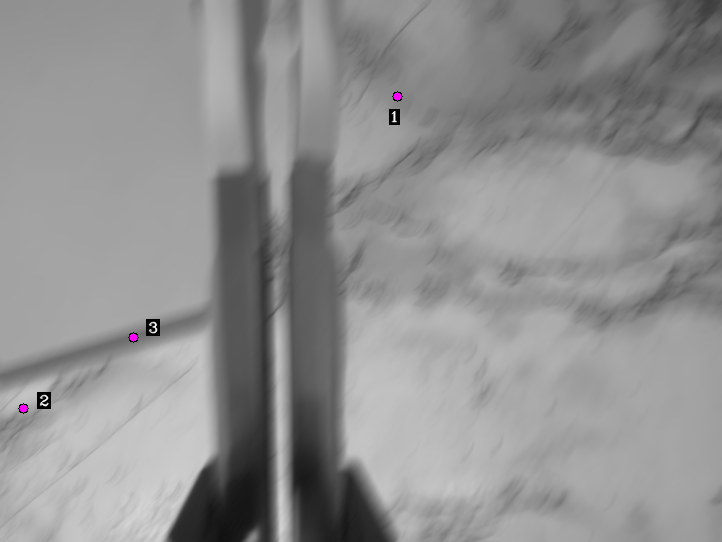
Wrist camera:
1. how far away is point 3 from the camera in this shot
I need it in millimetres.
Around 228 millimeters
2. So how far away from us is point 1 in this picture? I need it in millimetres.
Around 226 millimeters
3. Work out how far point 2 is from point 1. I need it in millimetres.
Around 264 millimeters
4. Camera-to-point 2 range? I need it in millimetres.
Around 238 millimeters
